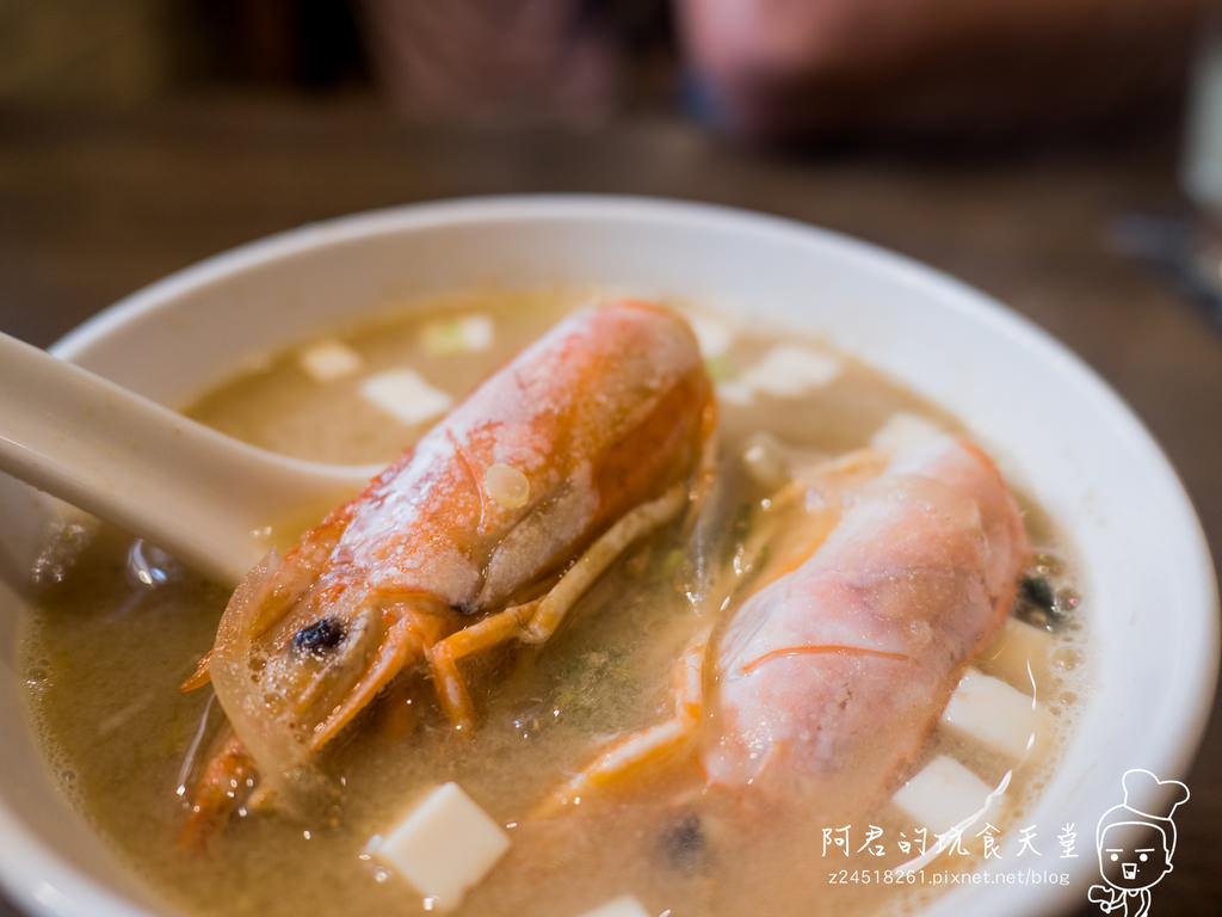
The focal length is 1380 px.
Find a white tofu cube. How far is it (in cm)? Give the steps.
Position in the image: (782, 374)
Opposite edges: (717, 392), (840, 359)
Size in pixels = sqrt((840 - 717)^2 + (392 - 359)^2) = 127 px
Actual size ≈ 2.0 cm
Distance from the camera = focal length * actual size / size in pixels = 1380 * 2.0 / 127 = 21.7 cm
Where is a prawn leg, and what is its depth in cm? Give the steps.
Position in the image: (544, 607)
Opposite edges: (437, 690), (685, 487)
Size in pixels = sqrt((685 - 437)^2 + (690 - 487)^2) = 320 px
Actual size ≈ 3.8 cm
Distance from the camera = focal length * actual size / size in pixels = 1380 * 3.8 / 320 = 16.4 cm
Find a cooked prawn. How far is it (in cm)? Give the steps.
Position in the image: (463, 541)
Opposite edges: (189, 826), (698, 350)
Size in pixels = sqrt((698 - 189)^2 + (826 - 350)^2) = 697 px
Actual size ≈ 8.4 cm
Distance from the camera = focal length * actual size / size in pixels = 1380 * 8.4 / 697 = 16.6 cm
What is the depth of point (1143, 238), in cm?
26.6
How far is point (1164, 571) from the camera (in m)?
0.163
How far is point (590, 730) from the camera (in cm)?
15.9
